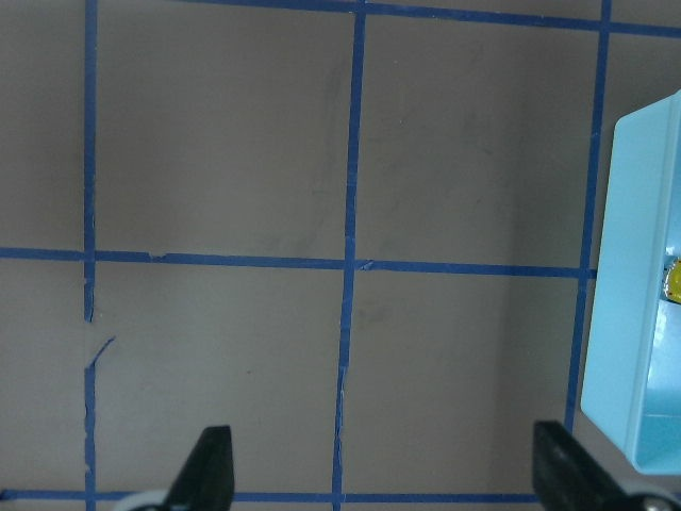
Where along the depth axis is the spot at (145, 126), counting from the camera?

approximately 45.2 centimeters

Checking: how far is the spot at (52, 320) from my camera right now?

approximately 46.6 centimeters

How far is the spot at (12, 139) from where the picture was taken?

approximately 44.6 centimeters

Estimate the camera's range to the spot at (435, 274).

approximately 48.5 centimeters

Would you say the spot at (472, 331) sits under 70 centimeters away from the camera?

yes

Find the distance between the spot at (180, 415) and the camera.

approximately 48.3 centimeters

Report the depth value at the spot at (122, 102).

approximately 44.9 centimeters

